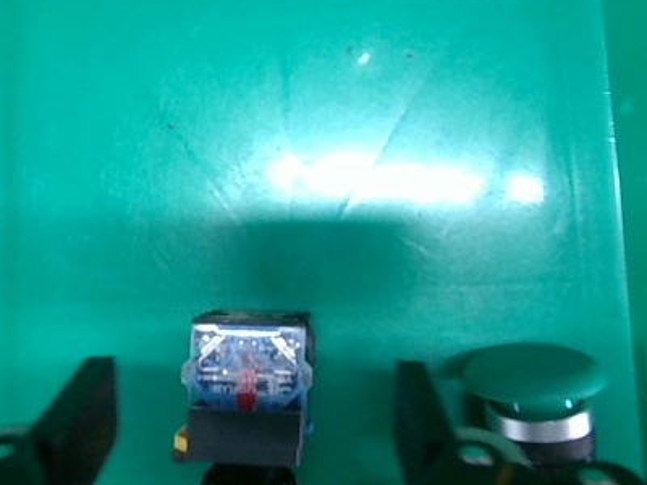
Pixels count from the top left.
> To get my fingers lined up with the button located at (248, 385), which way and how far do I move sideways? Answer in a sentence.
Measured left/right from the fingertips, the button located at (248, 385) sits 0.4 cm to the left.
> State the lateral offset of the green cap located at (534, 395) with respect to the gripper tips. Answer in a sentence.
Measured left/right from the fingertips, the green cap located at (534, 395) sits 7.6 cm to the right.
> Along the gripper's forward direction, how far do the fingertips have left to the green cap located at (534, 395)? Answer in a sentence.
The gripper's remaining advance to be level with the green cap located at (534, 395) is 0.8 cm.
